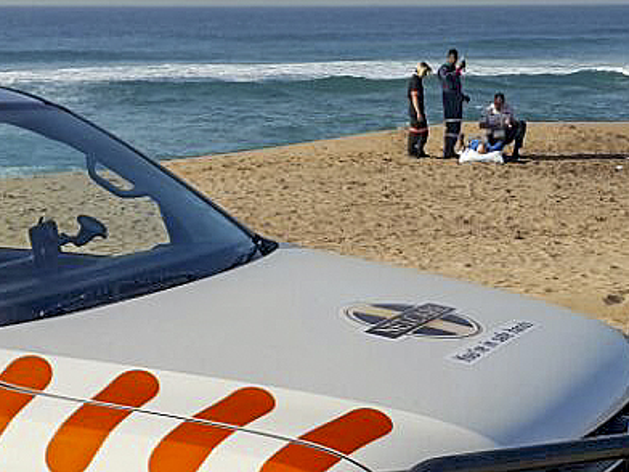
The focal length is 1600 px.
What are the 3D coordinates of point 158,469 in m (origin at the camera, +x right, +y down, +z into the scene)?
(-0.30, 0.45, 3.10)

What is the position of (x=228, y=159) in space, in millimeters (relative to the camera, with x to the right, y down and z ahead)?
(-1209, -1084, 23216)

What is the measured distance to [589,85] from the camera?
48.0 meters

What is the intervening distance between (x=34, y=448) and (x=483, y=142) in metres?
18.3

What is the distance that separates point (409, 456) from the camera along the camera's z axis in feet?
10.3

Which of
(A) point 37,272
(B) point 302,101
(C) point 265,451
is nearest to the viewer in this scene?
(C) point 265,451

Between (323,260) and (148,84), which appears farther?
(148,84)

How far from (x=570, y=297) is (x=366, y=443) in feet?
24.0

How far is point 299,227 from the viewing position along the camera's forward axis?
1633 centimetres

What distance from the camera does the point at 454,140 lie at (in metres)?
22.3

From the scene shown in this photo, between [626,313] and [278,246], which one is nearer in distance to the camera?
[278,246]

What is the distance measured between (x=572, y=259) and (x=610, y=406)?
29.9 ft

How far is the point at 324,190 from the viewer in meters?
19.2

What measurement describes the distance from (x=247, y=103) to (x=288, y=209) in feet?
80.5

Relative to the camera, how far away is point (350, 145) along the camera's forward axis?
2403cm

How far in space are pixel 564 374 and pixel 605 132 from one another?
21.3 meters

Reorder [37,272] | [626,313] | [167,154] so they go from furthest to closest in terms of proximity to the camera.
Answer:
[167,154]
[626,313]
[37,272]

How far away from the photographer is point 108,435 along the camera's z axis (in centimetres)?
316

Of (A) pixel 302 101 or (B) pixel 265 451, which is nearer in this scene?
(B) pixel 265 451

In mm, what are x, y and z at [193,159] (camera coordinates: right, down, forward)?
(-1823, -1153, 24771)

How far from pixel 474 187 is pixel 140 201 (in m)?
14.6

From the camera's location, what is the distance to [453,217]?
54.5 ft

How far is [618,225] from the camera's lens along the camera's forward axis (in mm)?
15817
